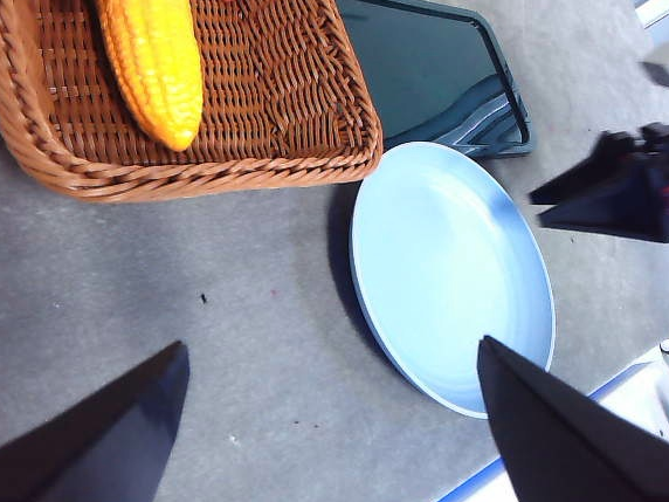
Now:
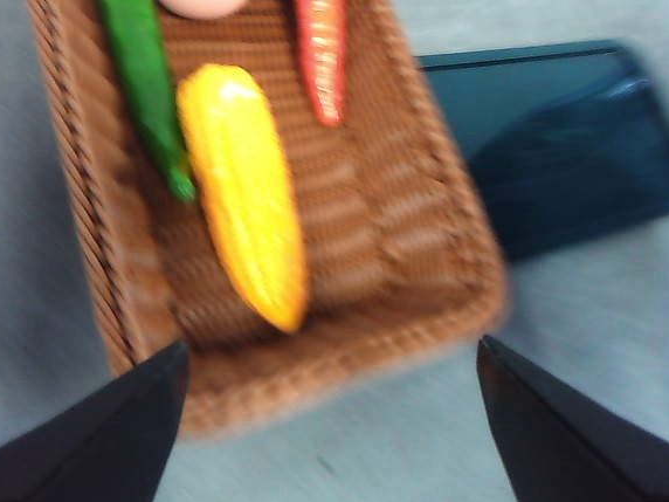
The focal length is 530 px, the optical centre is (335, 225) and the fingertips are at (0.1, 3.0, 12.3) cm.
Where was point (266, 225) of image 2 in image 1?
[169, 42]
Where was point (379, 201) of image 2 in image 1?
[273, 73]
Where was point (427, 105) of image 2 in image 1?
out of view
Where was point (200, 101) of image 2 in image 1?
out of view
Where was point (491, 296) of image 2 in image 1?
[373, 152]
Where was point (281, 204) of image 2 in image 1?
[186, 30]
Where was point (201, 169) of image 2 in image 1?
out of view
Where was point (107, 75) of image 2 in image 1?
out of view
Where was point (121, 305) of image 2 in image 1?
[14, 62]
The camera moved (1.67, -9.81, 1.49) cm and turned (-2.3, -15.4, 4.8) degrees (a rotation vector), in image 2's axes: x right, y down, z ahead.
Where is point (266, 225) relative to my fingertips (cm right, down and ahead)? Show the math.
Match in image 1: (169, 42)
Lens distortion: small
With the camera's turn undone = (169, 42) rotated by (2.3, 15.4, -4.8) degrees = (300, 36)
Shift in y = 36 − 225 = -189 px
Pixels from centre = 36 − 225 = -189 px
Depth = (focal length × move down − pixels from centre × move ahead) ÷ shift = (530 × (-9.81) − (-189) × 1.49) ÷ (-189) = (-5199.3 − (-281.61)) ÷ (-189) = -4917.69 ÷ (-189) = 26.0 cm
Right of the camera = (x − centre x) × depth ÷ focal length = (266 − 335) × 26.0 ÷ 530 = -3.4 cm
Down from the camera = (y − centre y) × depth ÷ focal length = (225 − 225) × 26.0 ÷ 530 = 0.0 cm
Offset = (right, down, depth) − fingertips = (-3.4, 0.0, 26.0) − (0.1, 3.0, 12.3) = (-3.5, -3.0, 13.7) cm
Between the fingers? no
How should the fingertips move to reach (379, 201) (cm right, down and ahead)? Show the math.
Match in image 1: (273, 73)
Lens distortion: small
With the camera's turn undone = (273, 73) rotated by (2.3, 15.4, -4.8) degrees = (403, 49)
Shift in y = 49 − 201 = -152 px
Pixels from centre = 49 − 225 = -176 px
Depth = (focal length × move down − pixels from centre × move ahead) ÷ shift = (530 × (-9.81) − (-176) × 1.49) ÷ (-152) = (-5199.3 − (-262.24)) ÷ (-152) = -4937.06 ÷ (-152) = 32.5 cm
Right of the camera = (x − centre x) × depth ÷ focal length = (379 − 335) × 32.5 ÷ 530 = 2.7 cm
Down from the camera = (y − centre y) × depth ÷ focal length = (201 − 225) × 32.5 ÷ 530 = -1.5 cm
Offset = (right, down, depth) − fingertips = (2.7, -1.5, 32.5) − (0.1, 3.0, 12.3) = (2.6, -4.5, 20.2) cm
Between the fingers? no
